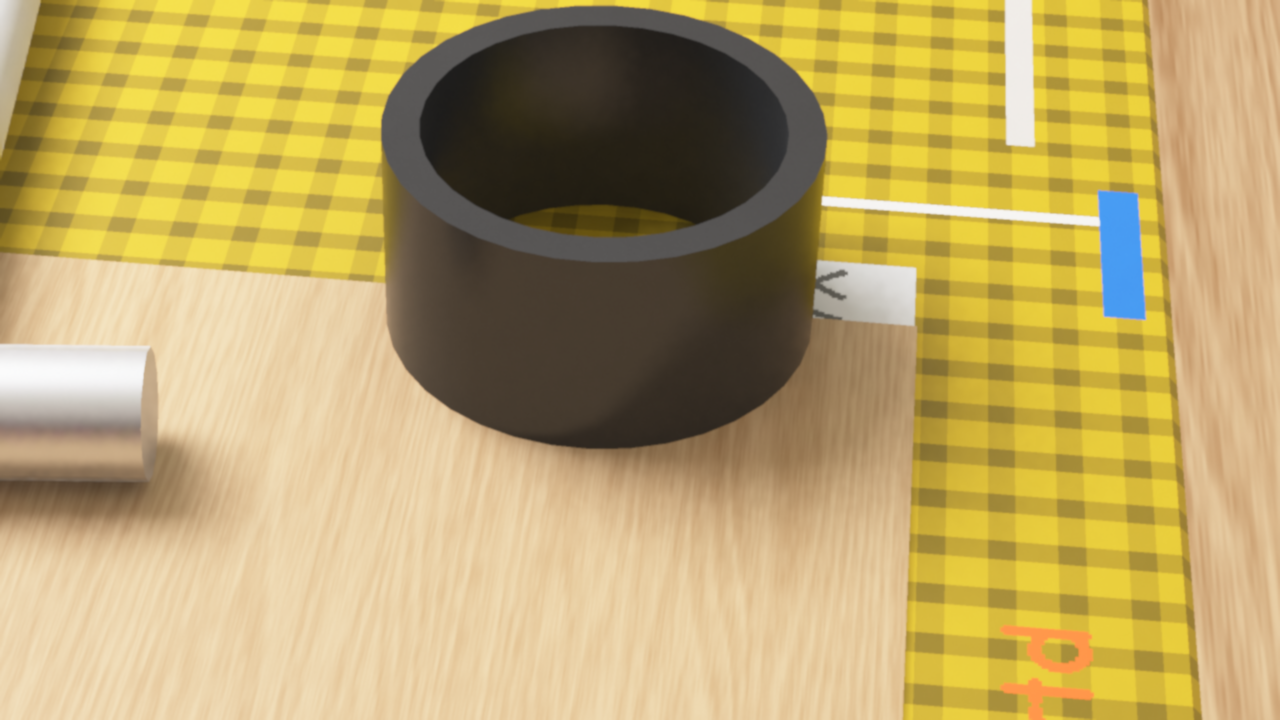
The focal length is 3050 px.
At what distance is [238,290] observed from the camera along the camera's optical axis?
0.659 m

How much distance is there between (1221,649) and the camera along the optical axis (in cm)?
170.8

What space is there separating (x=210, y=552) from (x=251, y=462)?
0.090ft

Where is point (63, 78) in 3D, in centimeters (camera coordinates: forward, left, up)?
(72.1, 13.6, 6.7)

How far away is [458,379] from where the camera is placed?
62.3 cm

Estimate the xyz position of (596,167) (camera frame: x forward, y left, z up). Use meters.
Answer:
(0.680, 0.010, 0.043)

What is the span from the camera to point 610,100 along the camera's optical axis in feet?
2.194

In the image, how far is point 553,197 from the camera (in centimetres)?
68.3

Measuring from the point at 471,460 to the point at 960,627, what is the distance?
10.6cm

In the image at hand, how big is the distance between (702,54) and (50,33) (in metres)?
0.176

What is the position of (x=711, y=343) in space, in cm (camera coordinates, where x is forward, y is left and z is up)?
(61.2, -1.4, 0.3)

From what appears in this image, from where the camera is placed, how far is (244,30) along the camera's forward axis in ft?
2.425

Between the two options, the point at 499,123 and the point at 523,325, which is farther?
the point at 499,123

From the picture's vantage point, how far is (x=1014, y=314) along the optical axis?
0.662m

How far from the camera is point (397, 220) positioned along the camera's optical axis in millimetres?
618

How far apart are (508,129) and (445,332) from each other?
0.066m

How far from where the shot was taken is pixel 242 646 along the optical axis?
1.887ft

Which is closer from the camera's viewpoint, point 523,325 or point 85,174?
point 523,325

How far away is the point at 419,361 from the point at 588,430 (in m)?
0.040

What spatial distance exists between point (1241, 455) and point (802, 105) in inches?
49.26
